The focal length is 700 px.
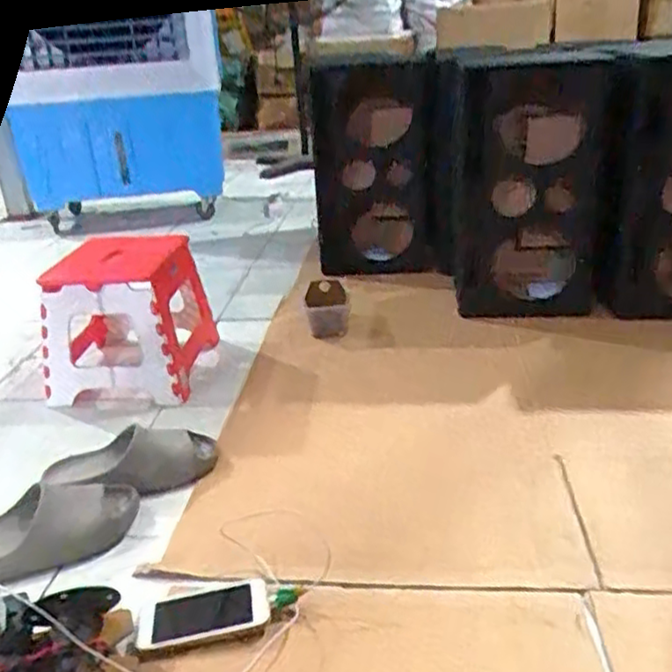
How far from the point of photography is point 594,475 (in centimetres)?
106.5

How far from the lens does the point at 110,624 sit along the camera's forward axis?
0.833 m

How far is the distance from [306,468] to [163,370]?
35.8cm

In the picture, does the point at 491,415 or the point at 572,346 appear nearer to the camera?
the point at 491,415

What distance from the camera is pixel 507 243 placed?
61.07 inches

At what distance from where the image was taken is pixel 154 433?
1154 millimetres

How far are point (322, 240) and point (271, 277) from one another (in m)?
0.236

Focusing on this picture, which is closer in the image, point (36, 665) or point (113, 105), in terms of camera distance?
point (36, 665)

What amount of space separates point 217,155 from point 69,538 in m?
1.762

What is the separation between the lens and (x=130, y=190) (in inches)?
94.05

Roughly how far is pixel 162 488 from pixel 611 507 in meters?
0.668

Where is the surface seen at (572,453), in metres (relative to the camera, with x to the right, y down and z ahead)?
(0.375, 0.186, 1.108)

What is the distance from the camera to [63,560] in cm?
96.2

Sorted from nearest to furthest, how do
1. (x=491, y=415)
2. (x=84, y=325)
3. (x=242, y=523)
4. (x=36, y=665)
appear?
1. (x=36, y=665)
2. (x=242, y=523)
3. (x=491, y=415)
4. (x=84, y=325)

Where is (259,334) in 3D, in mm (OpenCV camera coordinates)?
(-176, -3, 1594)

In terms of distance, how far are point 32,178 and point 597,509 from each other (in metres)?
2.198

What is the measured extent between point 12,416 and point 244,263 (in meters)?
0.911

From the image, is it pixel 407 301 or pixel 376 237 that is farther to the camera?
pixel 376 237

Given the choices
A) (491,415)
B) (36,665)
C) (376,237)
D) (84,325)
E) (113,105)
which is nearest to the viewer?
(36,665)

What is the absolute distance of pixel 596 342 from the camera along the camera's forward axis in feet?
4.730

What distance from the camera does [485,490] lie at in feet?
3.526

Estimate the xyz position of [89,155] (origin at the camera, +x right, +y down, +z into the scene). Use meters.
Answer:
(-0.848, -0.621, 2.398)

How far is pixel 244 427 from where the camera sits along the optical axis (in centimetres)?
126.3
